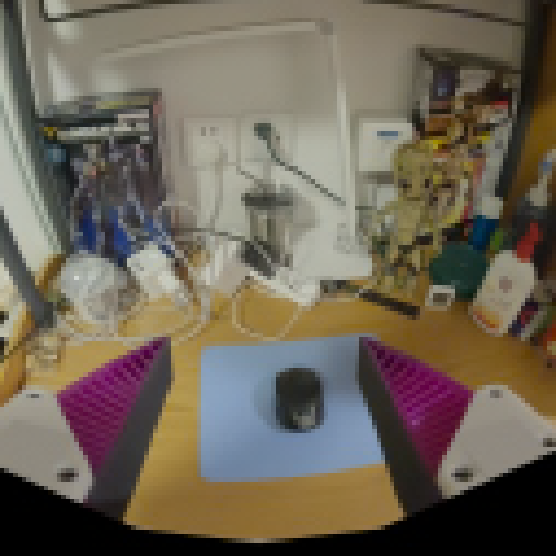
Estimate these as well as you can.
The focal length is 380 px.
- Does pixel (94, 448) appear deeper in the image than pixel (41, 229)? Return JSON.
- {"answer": false}
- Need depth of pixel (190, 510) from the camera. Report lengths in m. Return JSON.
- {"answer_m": 0.390}
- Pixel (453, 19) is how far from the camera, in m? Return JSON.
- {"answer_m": 0.475}
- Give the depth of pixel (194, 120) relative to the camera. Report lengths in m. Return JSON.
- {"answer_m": 0.566}
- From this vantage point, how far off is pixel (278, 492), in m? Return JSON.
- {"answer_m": 0.411}
